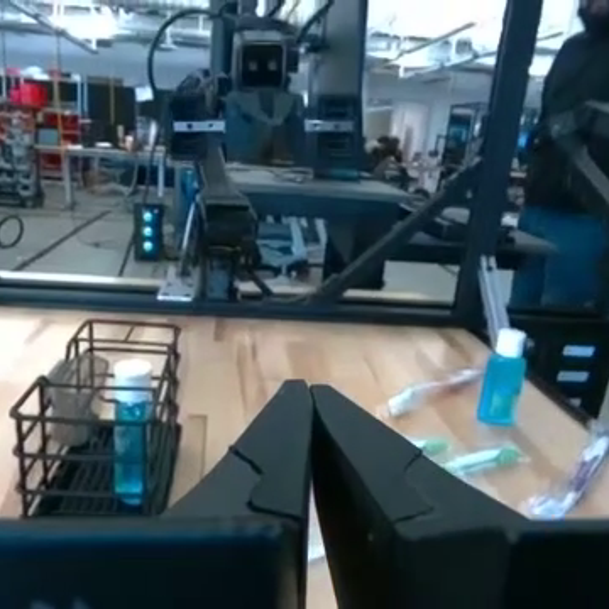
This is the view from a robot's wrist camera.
### Measure the straight-line distance from the small bottle at (x=503, y=374) to the white cap at (x=511, y=340).
34 mm.

### Actual length of the small bottle at (x=503, y=374), please.
97 mm.

### Could you estimate how far the small bottle at (x=503, y=374) is from the camera?
525 mm.

